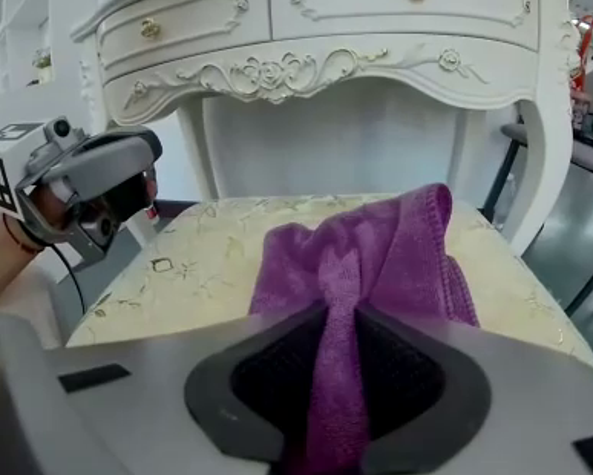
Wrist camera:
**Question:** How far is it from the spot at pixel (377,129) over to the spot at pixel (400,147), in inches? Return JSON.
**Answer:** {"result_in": 4.1}

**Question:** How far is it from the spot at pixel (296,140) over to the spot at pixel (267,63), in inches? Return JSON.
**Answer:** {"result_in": 19.5}

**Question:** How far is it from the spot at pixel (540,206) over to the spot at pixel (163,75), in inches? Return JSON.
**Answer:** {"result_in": 27.1}

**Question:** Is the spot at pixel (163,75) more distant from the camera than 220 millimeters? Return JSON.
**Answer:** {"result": true}

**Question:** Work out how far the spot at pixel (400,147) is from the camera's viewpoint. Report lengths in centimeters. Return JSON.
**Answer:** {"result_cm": 68.2}

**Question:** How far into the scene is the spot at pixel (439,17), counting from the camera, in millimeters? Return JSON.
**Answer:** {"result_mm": 168}

